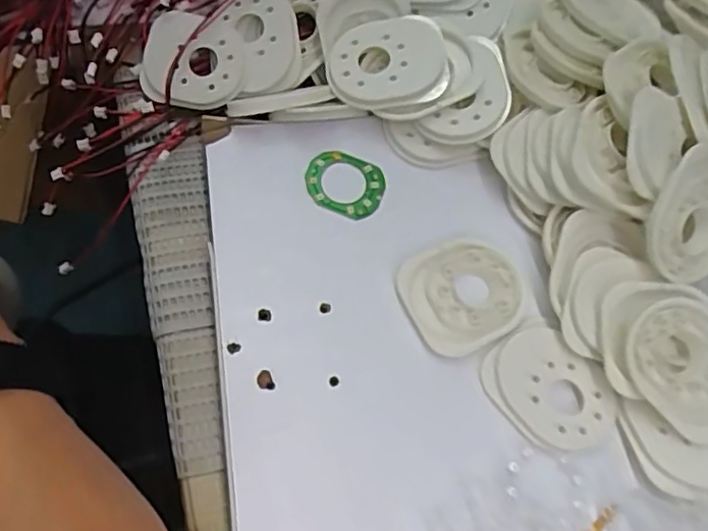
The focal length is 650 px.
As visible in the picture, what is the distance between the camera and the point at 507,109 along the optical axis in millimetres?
325

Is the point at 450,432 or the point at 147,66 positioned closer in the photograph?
the point at 450,432

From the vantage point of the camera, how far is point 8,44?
0.33 meters

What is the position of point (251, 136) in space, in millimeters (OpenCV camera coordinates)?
(-53, -65, 319)

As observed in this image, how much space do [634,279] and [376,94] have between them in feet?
0.46

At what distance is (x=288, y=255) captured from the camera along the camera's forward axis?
306mm

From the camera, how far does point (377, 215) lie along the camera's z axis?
1.056 feet

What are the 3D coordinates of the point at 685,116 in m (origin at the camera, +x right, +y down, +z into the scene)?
(0.140, -0.065, 0.308)

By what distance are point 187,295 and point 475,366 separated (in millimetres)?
139

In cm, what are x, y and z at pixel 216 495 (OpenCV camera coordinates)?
(-6.4, 10.4, 29.3)

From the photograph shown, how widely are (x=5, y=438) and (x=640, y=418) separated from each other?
0.26 m

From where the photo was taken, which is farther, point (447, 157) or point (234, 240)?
point (447, 157)

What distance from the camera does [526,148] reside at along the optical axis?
32.3 cm

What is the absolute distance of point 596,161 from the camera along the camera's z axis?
30.8 centimetres

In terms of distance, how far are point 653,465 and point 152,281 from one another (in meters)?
0.24

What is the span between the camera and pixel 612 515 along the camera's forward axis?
298 millimetres

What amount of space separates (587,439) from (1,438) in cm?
23.7

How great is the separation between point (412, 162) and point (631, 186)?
0.10 metres

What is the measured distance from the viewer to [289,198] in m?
0.31

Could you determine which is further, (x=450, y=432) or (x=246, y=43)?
(x=246, y=43)

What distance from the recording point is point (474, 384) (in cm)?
30.5
